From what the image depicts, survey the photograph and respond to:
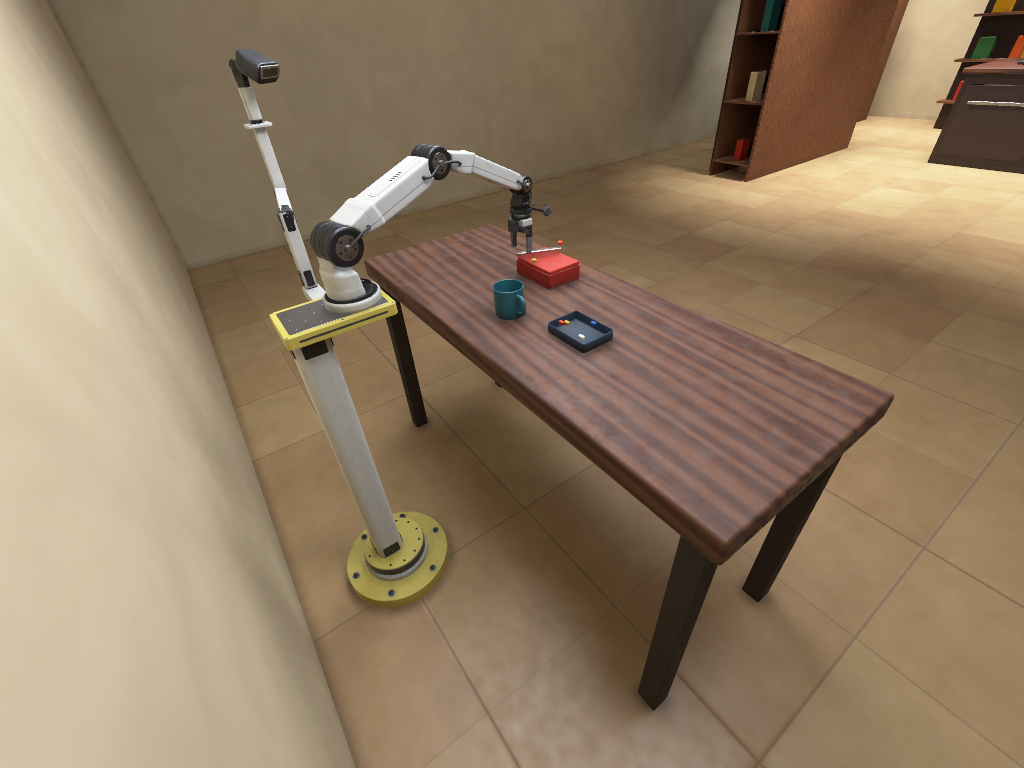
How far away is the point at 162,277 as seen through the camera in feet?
6.93

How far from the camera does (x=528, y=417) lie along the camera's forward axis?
226.3 cm

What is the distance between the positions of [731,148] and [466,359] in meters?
5.00

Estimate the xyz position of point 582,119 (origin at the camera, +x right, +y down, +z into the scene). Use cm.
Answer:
(91.5, -343.2, 589.8)

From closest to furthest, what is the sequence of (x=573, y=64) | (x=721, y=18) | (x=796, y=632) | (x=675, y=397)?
1. (x=675, y=397)
2. (x=796, y=632)
3. (x=573, y=64)
4. (x=721, y=18)

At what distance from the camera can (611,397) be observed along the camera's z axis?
102.3cm

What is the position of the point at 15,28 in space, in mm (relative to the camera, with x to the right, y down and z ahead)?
(-1561, -1117, 1429)

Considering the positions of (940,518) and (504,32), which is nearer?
(940,518)

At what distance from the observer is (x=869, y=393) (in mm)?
980

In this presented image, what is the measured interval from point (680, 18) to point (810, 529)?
7.05 metres

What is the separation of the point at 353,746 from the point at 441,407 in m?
1.42

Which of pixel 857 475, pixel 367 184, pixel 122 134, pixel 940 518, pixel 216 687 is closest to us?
pixel 216 687

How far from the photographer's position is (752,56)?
5.07 metres

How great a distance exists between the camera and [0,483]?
0.38m

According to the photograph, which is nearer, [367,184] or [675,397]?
[675,397]

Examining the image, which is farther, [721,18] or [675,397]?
[721,18]

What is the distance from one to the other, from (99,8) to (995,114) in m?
8.27

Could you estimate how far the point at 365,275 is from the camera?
3.81m

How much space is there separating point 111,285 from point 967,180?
283.35 inches

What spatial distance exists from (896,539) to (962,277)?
2.65 m

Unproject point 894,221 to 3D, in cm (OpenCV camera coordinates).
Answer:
(340.6, -144.7, 404.7)

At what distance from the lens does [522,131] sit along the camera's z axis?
5484mm

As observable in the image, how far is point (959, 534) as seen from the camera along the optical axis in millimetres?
1623
